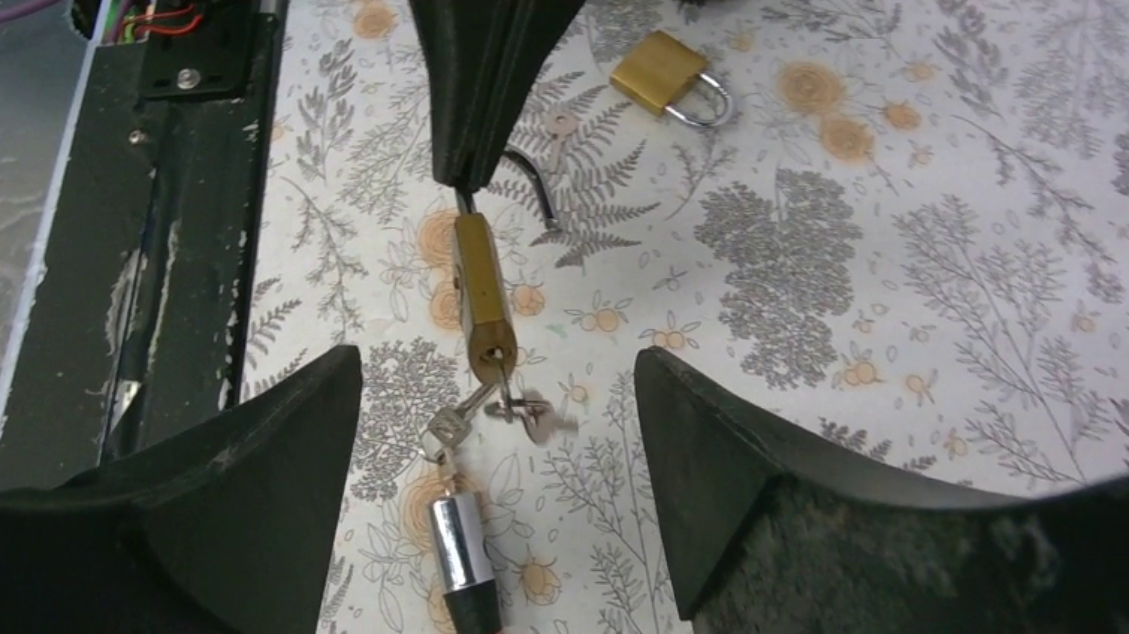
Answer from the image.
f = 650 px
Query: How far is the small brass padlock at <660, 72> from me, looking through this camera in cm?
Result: 38.6
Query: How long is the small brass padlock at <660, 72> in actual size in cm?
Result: 7.1
